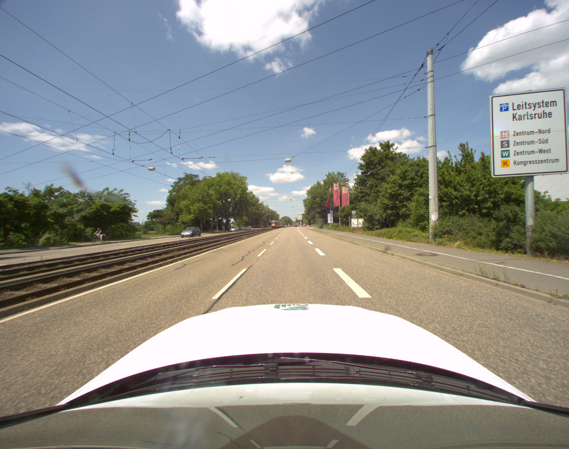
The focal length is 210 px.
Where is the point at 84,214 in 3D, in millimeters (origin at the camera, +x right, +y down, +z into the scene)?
(-24974, -1045, 26045)

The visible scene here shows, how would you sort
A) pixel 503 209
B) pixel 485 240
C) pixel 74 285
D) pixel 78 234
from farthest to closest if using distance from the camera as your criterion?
1. pixel 78 234
2. pixel 503 209
3. pixel 485 240
4. pixel 74 285

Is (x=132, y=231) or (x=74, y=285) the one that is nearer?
(x=74, y=285)

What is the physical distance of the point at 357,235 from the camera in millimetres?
22087

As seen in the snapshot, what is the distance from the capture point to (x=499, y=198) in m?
14.6

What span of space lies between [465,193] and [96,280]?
67.3 feet

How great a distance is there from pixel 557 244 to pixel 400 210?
1756 cm

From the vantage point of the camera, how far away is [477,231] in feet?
32.8

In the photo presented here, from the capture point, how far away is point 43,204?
65.8 ft

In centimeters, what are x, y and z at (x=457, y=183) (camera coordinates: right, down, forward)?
(1300, -306, 1641)

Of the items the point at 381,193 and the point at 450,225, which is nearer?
the point at 450,225

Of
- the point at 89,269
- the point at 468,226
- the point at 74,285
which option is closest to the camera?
the point at 74,285

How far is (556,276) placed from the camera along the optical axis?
504 centimetres

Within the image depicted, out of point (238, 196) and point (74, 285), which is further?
point (238, 196)

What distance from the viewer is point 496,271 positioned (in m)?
5.72

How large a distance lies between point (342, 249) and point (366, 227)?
12.9 m

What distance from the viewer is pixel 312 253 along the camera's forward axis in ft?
35.7

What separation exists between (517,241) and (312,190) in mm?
48467

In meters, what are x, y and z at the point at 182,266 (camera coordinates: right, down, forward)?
(-3.98, 1.61, 8.03)

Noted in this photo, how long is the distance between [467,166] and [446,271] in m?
14.8

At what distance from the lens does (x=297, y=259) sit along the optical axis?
9114 millimetres

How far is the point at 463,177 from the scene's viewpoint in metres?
16.3

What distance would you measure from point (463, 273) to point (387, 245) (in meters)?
6.80
